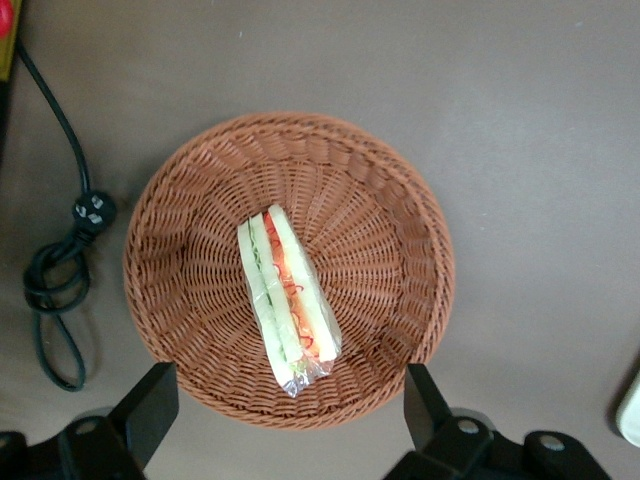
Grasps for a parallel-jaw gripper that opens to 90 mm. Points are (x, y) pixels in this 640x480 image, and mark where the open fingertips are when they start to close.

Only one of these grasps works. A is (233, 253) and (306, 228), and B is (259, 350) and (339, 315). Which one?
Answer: B

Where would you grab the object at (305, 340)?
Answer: [[248, 339], [336, 300]]

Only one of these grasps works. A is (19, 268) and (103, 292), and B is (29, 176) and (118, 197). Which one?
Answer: A

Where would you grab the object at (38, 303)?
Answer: [[29, 234], [104, 267]]

